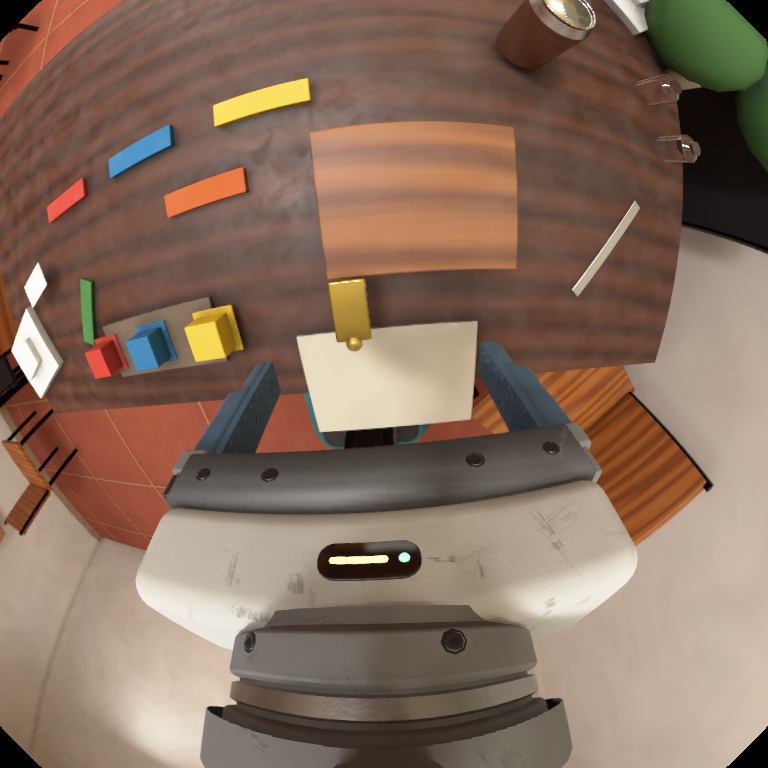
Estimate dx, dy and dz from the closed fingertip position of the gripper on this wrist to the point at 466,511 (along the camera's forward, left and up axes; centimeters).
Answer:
(-10.6, -2.0, -3.5)

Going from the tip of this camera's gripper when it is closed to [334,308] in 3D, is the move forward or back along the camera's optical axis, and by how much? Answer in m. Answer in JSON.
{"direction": "forward", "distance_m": 0.111}

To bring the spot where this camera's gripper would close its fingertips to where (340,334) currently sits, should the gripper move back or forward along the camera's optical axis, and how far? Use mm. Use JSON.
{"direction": "forward", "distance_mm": 125}

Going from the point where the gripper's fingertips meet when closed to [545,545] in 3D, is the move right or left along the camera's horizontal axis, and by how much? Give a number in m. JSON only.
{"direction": "right", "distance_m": 0.034}

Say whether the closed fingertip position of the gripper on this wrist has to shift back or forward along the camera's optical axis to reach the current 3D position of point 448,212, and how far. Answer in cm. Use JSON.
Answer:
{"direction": "forward", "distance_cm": 7.4}

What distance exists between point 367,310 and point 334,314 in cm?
3.1

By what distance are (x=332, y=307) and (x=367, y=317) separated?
3.4cm

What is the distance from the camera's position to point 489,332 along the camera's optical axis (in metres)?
0.369

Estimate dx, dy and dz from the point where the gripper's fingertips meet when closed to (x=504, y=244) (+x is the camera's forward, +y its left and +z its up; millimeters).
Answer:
(88, -115, 120)

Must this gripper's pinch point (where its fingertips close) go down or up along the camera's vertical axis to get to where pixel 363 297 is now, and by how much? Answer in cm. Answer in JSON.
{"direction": "up", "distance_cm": 6.9}

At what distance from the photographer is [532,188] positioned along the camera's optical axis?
274 millimetres

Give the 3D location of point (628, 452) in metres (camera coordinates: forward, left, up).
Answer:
(0.706, -0.727, -0.204)

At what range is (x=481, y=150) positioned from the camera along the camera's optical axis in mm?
205

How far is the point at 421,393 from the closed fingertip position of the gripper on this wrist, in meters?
0.250

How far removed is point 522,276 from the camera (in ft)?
1.084

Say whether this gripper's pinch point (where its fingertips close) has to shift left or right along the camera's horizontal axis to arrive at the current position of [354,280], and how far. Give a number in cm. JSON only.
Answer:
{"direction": "left", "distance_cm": 2.2}

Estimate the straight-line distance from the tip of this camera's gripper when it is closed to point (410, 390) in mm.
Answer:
244

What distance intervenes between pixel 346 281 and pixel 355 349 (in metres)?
0.065

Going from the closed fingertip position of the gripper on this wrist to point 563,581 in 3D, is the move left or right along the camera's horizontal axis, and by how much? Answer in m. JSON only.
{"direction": "right", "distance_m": 0.036}

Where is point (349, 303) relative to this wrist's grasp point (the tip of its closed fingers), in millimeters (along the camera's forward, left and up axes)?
(109, 27, 64)
